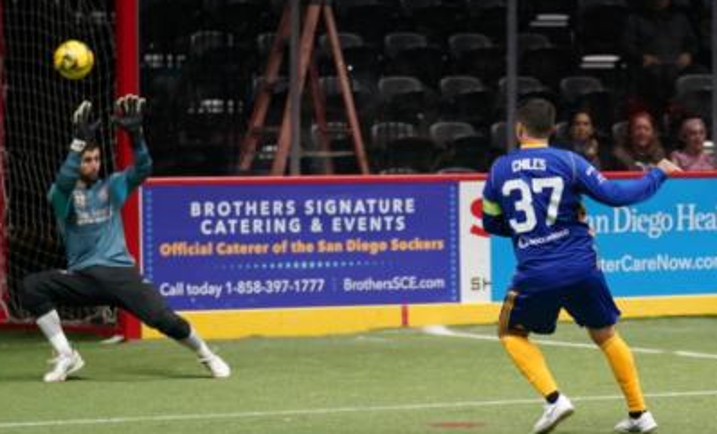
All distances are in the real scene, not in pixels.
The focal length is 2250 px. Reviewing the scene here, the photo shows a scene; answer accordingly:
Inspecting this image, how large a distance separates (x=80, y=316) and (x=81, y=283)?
3411 millimetres

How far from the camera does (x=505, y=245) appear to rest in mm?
17850

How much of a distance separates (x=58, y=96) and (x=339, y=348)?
3.42 meters

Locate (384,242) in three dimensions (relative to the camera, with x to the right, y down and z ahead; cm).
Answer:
(20, 20, 1754)

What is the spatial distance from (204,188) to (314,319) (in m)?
1.33

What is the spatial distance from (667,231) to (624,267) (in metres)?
0.48

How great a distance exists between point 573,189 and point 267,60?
33.3ft

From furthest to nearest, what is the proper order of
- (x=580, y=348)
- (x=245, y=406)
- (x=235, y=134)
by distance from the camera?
(x=235, y=134), (x=580, y=348), (x=245, y=406)

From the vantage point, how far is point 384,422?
11.9 m

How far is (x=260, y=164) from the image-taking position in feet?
67.6

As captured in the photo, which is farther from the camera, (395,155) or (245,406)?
(395,155)

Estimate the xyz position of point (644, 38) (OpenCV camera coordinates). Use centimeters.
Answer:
(283, -177, 2241)

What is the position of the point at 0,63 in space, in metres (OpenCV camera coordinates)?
(-2.84, -1.22, 17.85)

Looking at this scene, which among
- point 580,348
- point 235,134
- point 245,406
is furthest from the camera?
point 235,134

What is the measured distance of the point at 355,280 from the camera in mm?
17452

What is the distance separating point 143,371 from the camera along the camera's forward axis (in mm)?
14751

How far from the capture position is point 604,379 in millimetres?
13966

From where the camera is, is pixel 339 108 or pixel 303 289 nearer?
pixel 303 289

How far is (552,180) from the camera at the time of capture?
10942 mm

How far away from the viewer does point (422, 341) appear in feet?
54.7

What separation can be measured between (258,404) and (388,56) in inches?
374

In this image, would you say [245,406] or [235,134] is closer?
[245,406]

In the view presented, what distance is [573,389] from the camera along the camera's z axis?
13.4 meters
